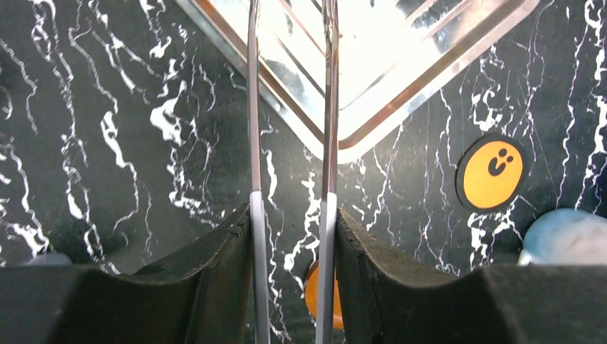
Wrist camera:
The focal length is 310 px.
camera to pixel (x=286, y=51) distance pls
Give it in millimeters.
Approximately 275 mm.

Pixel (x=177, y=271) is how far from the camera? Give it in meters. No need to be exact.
0.07 m.

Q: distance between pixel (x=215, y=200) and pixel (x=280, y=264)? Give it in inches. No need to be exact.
4 in or so.

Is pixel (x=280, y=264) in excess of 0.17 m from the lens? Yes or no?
yes

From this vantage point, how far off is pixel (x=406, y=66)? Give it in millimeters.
Its depth is about 287 mm.

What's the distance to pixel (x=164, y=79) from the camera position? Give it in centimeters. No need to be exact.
27 cm.

